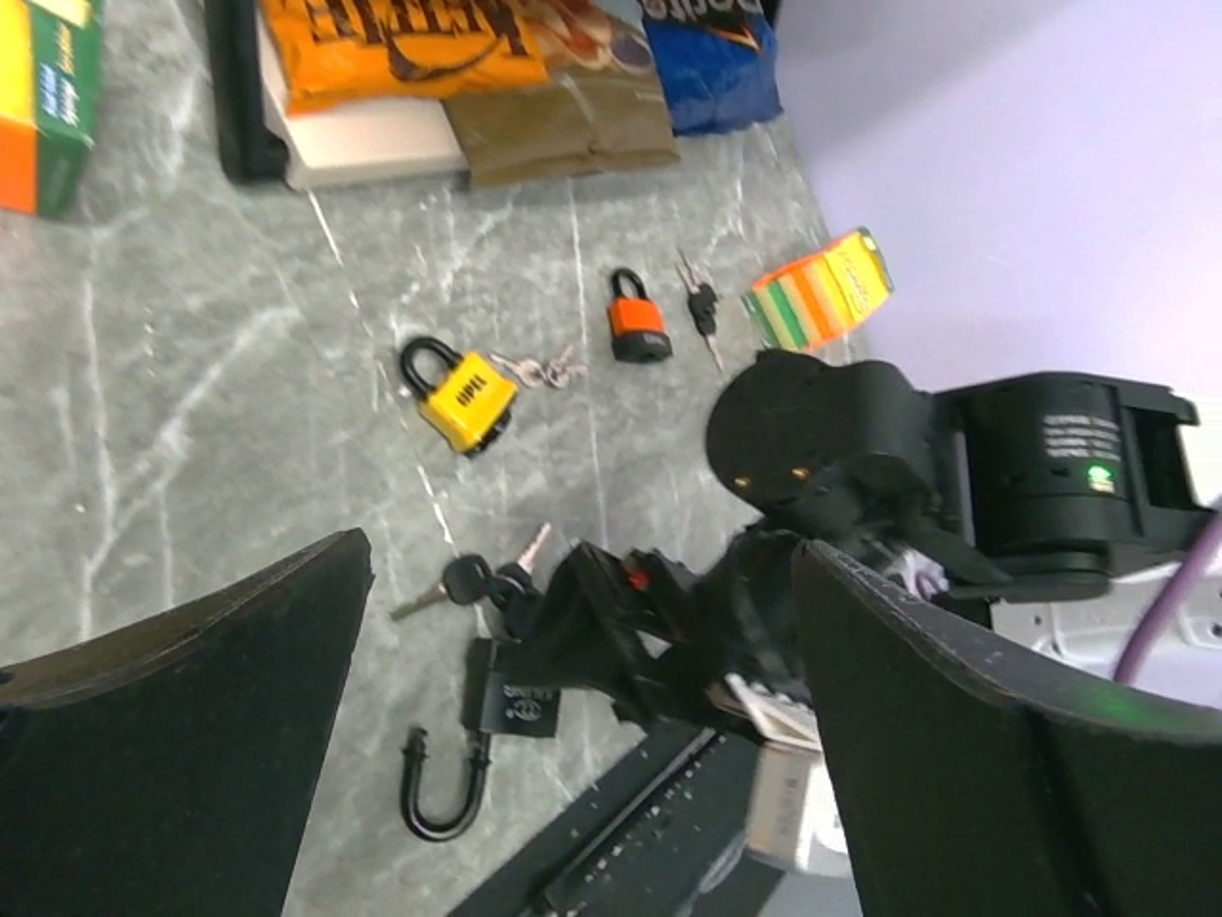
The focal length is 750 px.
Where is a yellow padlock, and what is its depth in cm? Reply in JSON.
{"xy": [468, 405], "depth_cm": 41.2}
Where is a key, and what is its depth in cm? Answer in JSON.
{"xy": [468, 574], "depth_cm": 41.2}
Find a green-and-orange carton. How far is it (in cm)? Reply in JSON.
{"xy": [48, 37], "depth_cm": 26.9}
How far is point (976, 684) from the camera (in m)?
0.078
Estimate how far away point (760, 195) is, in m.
0.742
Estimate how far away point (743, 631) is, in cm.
31.4
